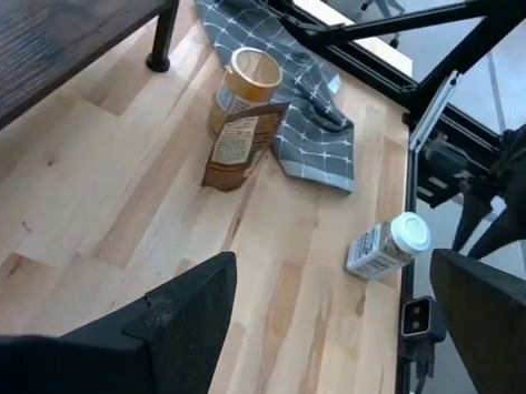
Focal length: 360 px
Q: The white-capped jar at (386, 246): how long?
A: roughly 11.2cm
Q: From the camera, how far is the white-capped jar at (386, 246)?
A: roughly 39.1cm
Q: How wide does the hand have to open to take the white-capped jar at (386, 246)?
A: roughly 5.5cm
